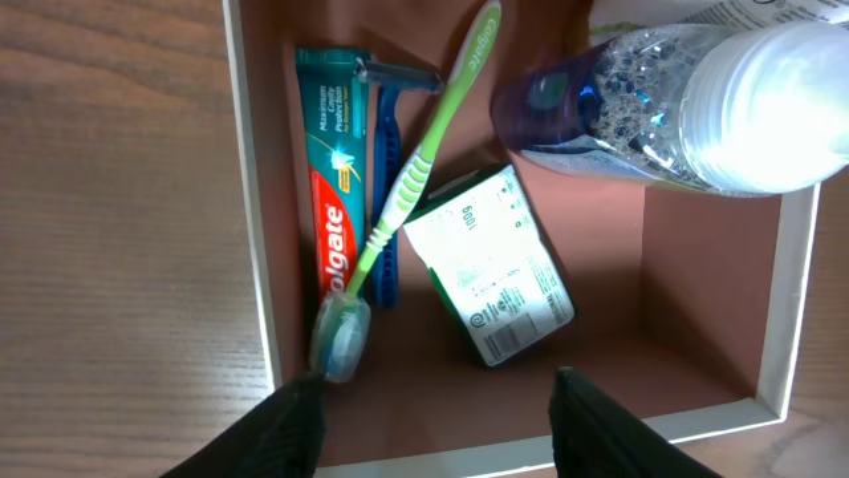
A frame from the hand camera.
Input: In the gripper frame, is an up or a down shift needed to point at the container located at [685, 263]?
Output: Down
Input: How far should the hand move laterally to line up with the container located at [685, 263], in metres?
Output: Right: 0.127 metres
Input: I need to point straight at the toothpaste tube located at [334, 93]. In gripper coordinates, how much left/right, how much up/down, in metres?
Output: Left: 0.041 metres, up: 0.046 metres
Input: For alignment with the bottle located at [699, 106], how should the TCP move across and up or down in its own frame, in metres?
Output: Right: 0.071 metres, up: 0.055 metres
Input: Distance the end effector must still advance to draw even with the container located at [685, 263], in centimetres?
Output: 11.3 centimetres
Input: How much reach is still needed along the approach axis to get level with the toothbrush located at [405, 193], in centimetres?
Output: 10.5 centimetres
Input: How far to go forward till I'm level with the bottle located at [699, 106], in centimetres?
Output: 4.3 centimetres
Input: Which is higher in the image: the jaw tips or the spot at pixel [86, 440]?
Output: The jaw tips
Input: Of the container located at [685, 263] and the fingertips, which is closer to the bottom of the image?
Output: The fingertips
